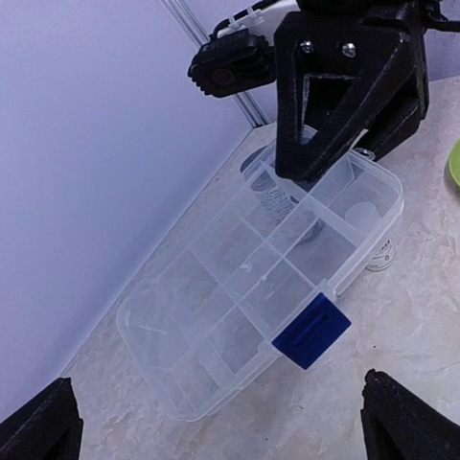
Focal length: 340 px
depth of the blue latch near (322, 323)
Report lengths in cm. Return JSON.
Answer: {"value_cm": 10.9}
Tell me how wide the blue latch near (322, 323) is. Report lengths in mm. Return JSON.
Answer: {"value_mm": 24}
